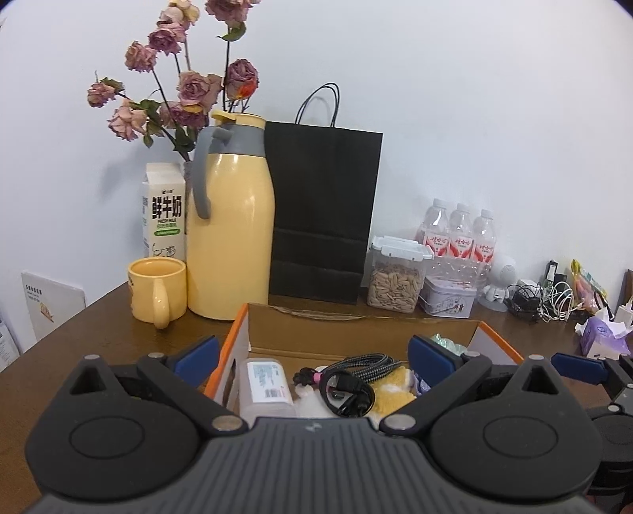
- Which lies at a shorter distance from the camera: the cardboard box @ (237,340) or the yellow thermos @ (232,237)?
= cardboard box
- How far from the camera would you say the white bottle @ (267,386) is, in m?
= 0.219
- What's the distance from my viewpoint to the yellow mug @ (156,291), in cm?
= 35.5
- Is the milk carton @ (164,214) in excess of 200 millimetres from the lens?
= yes
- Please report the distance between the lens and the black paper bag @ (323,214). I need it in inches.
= 21.1
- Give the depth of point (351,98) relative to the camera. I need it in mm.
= 569
